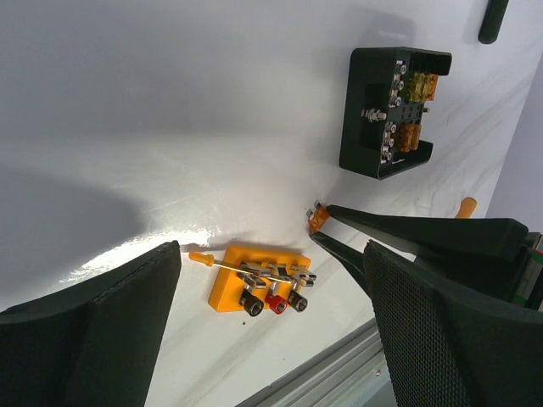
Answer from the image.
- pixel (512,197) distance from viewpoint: 0.647m
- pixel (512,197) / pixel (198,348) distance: 0.688m
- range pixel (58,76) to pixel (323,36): 0.145m
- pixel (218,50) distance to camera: 0.154m
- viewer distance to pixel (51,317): 0.067m
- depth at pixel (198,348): 0.208m
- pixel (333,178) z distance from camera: 0.251m
